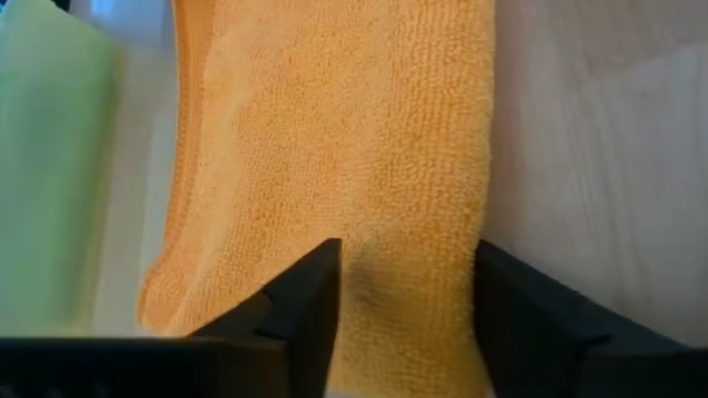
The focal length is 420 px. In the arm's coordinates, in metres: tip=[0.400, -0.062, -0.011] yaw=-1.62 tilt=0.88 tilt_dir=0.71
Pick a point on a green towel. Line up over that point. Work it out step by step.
Green towel: pixel (31, 140)
Spot straight below the gripper: (405, 263)
Error right in the picture: about -0.266 m
Error up in the picture: about 0.088 m
Picture right, in the arm's axes = (cos(yaw), sin(yaw)) = (cos(-1.62), sin(-1.62)) = (-0.049, -0.999)
Picture up, in the arm's axes = (-sin(yaw), cos(yaw)) = (0.999, -0.049)
Move = error right * picture right + error up * picture up = -0.266 * (-0.049, -0.999) + 0.088 * (0.999, -0.049) = (0.101, 0.261) m
New position = tip + move = (0.400, -0.062) + (0.101, 0.261) = (0.501, 0.199) m
Distance to move = sqrt(0.101^2 + 0.261^2) = 0.280 m
Already lined up (within 0.02 m)? 0.280 >= 0.02, so no
